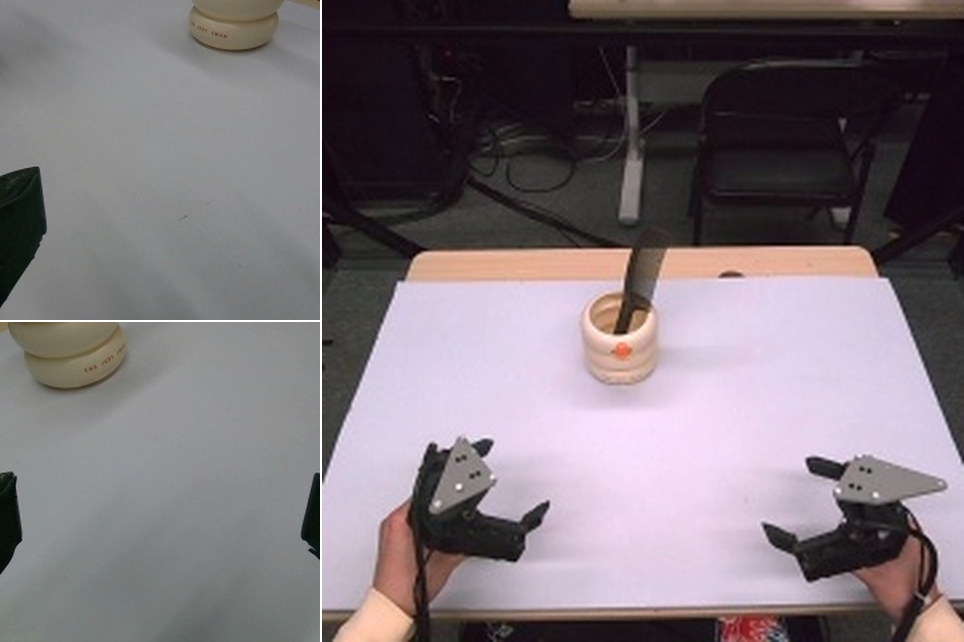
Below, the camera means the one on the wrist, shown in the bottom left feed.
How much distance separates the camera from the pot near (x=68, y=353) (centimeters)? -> 24.0
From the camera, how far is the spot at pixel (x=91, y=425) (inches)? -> 9.3
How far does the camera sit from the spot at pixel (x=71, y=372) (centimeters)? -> 25.2
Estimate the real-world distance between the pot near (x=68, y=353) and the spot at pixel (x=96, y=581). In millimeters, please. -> 189
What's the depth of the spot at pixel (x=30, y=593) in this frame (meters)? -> 0.156
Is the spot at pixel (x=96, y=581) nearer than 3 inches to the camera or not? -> no
